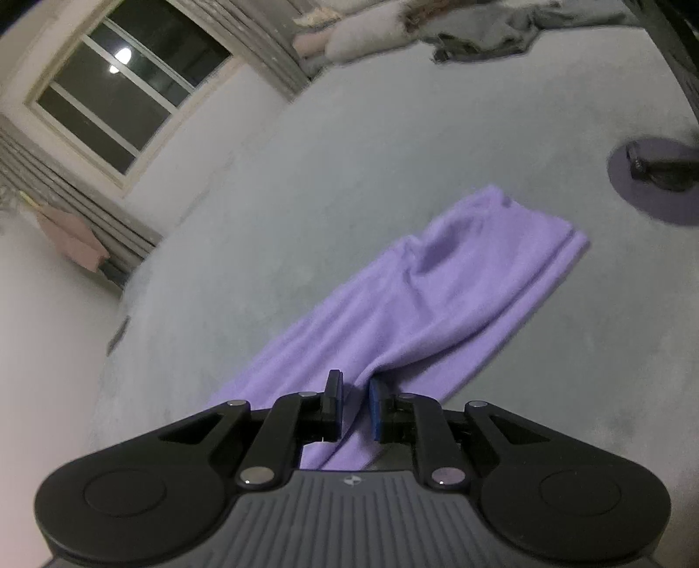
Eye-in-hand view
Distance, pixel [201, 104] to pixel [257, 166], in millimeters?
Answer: 1836 millimeters.
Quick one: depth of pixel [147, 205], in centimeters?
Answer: 208 centimeters.
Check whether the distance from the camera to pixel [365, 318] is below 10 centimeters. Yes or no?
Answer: No.
